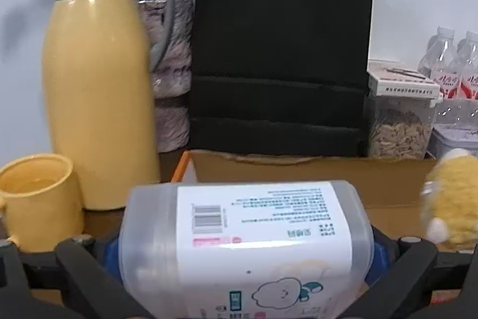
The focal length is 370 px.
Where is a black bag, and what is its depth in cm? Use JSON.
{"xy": [283, 16], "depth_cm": 49.2}
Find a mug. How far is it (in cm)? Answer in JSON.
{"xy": [37, 199], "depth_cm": 31.0}
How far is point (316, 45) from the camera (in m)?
0.498
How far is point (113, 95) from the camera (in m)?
0.384
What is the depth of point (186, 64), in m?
0.538
